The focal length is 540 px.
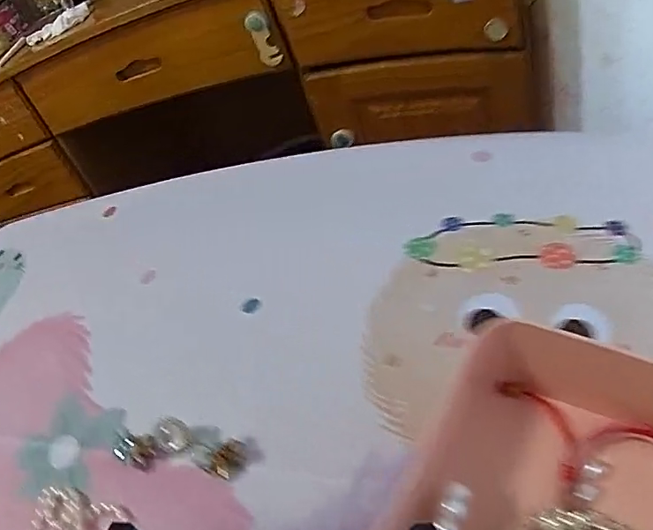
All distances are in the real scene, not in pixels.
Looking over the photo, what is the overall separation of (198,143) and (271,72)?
0.531 m

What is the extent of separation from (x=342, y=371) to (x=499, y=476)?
93mm

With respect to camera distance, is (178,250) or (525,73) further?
(525,73)

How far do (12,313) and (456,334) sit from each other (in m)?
0.335

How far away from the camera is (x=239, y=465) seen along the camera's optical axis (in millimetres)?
233

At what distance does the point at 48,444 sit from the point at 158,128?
103.3 cm

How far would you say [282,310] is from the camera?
0.295 m

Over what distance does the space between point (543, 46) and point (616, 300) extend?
1.809ft

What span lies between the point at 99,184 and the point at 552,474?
1.059 meters

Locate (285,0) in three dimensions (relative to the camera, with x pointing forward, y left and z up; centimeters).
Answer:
(70.7, 4.8, 38.4)

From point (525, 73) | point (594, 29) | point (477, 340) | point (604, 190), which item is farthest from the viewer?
point (525, 73)

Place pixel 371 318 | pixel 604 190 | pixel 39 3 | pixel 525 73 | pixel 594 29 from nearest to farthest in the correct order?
pixel 371 318 → pixel 604 190 → pixel 594 29 → pixel 525 73 → pixel 39 3

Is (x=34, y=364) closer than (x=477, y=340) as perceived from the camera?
No

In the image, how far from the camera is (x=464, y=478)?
18.9cm

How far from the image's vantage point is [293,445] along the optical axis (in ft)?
0.769

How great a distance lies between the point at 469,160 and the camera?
34.9cm

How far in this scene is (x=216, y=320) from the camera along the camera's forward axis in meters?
0.303

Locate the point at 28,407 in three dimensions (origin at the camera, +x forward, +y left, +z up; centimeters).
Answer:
(29.9, 19.1, -8.5)

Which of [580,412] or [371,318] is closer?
[580,412]

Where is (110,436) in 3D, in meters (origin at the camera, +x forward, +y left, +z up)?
(0.265, 0.117, -0.090)

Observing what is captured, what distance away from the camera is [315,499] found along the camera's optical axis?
213mm

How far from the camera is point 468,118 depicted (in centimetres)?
80.3

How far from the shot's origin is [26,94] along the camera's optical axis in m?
0.863
